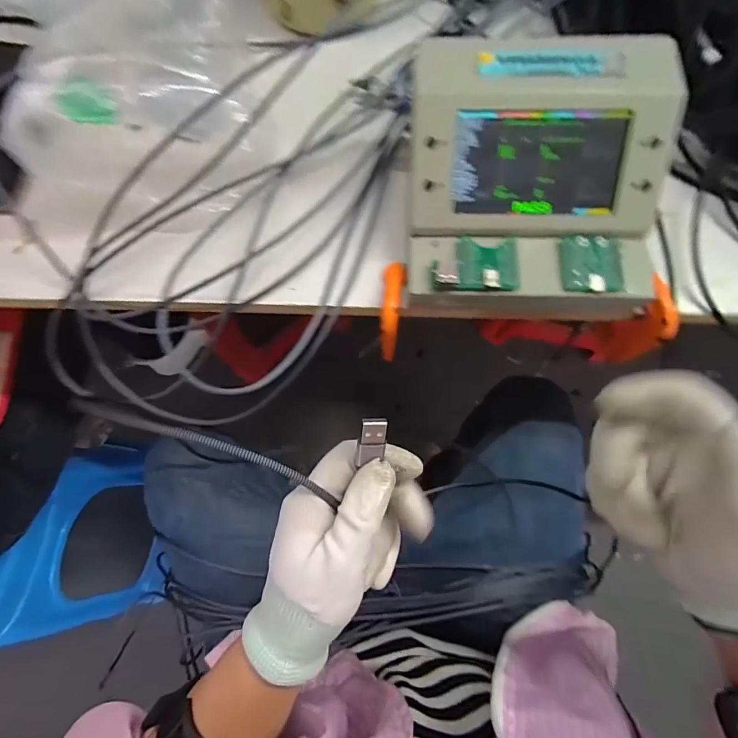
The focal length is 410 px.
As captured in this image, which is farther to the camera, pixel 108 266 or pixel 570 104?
pixel 108 266

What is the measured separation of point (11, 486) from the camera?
19.87 inches

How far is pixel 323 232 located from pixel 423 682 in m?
0.331

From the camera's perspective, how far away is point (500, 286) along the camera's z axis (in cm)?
27.7

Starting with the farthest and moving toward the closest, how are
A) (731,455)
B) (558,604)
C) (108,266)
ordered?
1. (558,604)
2. (108,266)
3. (731,455)

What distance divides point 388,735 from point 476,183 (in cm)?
32.8

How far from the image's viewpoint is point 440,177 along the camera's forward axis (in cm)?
28.0

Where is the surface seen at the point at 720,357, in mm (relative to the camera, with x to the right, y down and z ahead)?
(981, -32, 1146)

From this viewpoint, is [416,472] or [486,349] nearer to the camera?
[416,472]

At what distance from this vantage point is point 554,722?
217 millimetres

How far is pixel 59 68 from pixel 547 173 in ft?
1.050

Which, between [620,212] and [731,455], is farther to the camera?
[620,212]

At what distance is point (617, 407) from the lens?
19.1cm

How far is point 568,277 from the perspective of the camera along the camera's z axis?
283mm

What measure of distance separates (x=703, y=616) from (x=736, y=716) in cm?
4.2

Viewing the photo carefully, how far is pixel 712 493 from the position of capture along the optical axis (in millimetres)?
192

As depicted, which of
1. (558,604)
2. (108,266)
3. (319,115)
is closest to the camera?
(108,266)

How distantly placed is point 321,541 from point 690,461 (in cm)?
18.3

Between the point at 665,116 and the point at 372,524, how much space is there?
30.7 cm

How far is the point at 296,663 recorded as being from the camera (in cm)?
20.2

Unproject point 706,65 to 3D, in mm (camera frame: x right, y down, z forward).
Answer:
(256, -230, 311)

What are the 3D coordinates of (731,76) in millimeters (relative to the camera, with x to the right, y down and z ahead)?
(268, -216, 304)

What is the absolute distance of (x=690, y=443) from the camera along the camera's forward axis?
0.197 m
